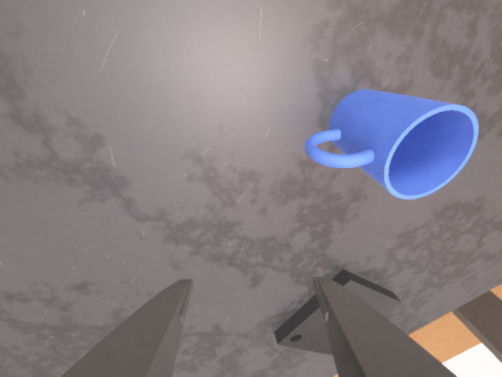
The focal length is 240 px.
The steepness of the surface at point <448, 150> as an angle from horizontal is 88 deg.
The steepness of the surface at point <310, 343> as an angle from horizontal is 0 deg.
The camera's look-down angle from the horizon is 57 deg.
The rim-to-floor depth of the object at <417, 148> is 8.7 cm.
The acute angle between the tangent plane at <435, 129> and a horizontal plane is 87 deg.
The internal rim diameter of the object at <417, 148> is 6.4 cm.
